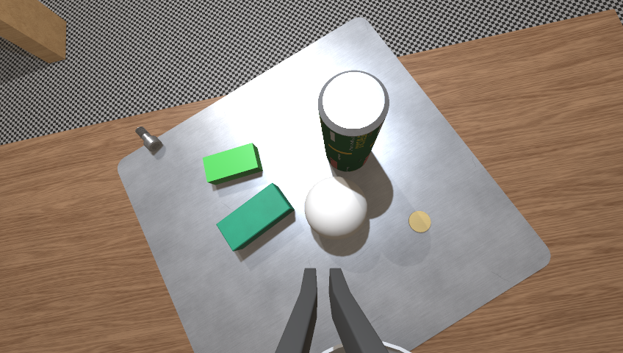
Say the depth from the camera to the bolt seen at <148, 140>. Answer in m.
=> approx. 0.33 meters
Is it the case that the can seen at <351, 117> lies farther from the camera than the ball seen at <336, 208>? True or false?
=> false
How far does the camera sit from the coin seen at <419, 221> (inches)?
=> approx. 12 inches
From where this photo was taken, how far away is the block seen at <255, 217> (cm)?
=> approx. 28 centimeters
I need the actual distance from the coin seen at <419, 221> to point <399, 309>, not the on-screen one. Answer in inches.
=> approx. 4 inches
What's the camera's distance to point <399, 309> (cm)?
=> approx. 28 centimeters
